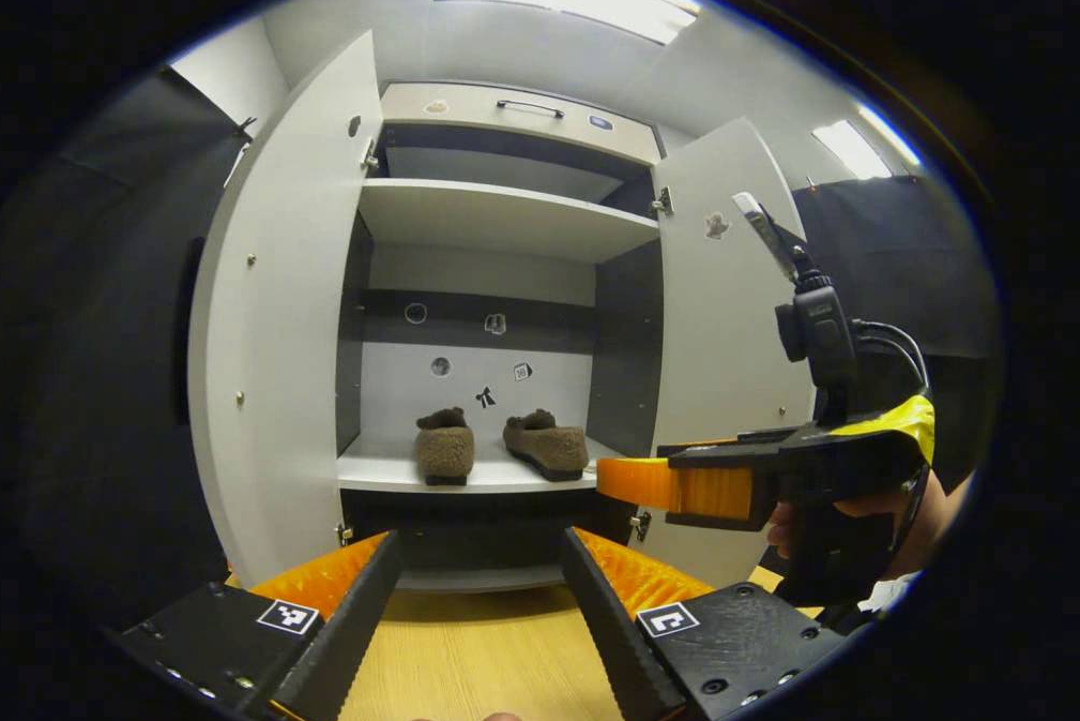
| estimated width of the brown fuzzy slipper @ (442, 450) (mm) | 80 |
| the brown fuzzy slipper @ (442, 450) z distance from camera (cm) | 42.1 |
